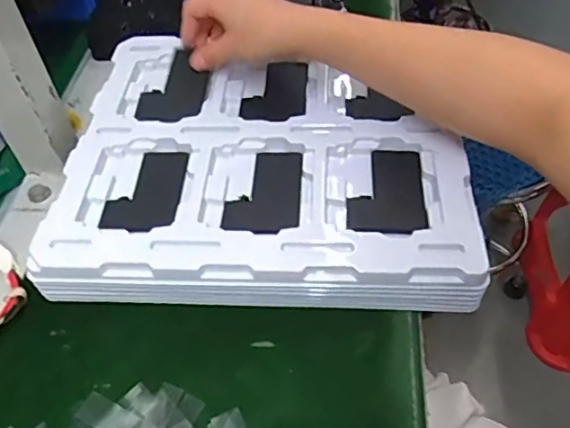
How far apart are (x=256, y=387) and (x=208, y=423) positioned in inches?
1.49

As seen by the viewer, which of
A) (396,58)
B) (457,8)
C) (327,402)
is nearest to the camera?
(327,402)

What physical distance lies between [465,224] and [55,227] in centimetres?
29.5

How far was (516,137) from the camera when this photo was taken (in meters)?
0.372

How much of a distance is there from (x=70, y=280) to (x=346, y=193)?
0.209 m

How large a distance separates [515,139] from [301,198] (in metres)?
0.155

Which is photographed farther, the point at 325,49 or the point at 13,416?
the point at 325,49

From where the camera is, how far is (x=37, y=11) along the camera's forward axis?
1.795 feet

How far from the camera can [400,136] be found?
441mm

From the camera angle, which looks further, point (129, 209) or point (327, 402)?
point (129, 209)

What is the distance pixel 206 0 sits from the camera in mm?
461

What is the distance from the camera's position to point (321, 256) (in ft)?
1.225

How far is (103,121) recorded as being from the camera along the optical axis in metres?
0.476

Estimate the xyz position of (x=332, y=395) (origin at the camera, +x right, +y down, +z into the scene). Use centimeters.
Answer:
(3.1, 11.8, 35.9)

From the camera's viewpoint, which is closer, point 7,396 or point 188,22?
point 7,396

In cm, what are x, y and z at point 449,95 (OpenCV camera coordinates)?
(11.7, -8.4, 39.2)

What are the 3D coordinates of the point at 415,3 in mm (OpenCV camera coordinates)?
(383, -618, 1615)

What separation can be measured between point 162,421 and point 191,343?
5.4cm

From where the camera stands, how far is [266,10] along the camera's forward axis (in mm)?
440

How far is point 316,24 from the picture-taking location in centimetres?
42.0

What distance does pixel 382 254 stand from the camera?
1.226 feet

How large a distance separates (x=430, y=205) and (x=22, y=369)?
1.019ft

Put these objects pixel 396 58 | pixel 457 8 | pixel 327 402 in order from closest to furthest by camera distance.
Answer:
1. pixel 327 402
2. pixel 396 58
3. pixel 457 8
